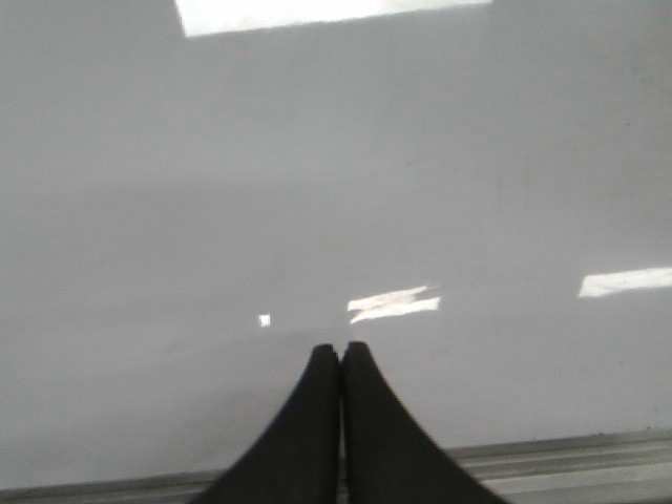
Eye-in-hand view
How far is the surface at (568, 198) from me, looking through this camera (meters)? 0.173 m.
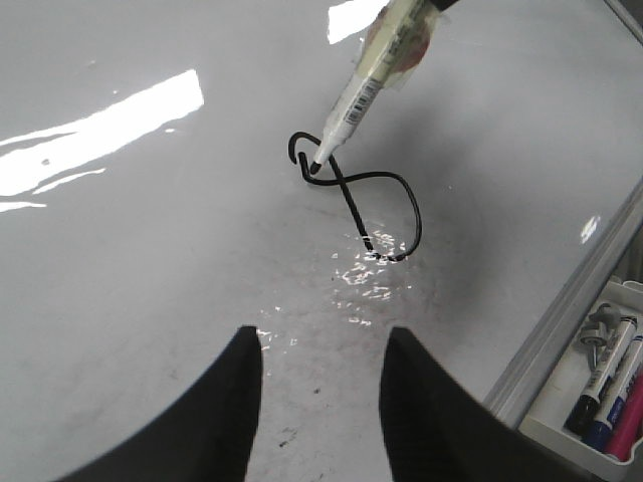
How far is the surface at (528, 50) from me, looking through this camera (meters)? 0.421 m.
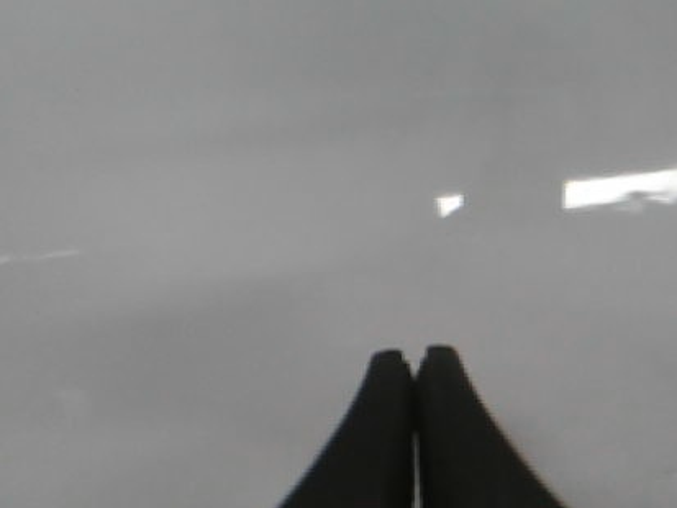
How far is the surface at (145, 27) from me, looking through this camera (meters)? 0.210 m.
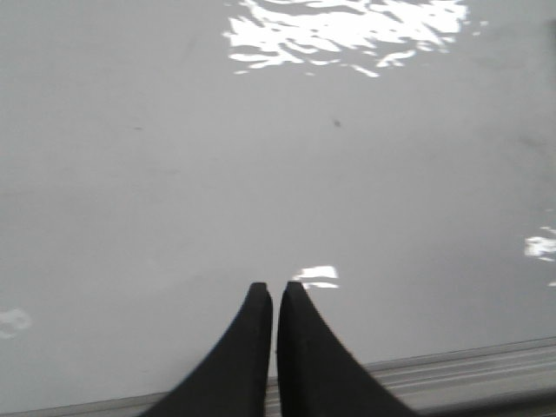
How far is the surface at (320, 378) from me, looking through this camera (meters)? 0.072 m.
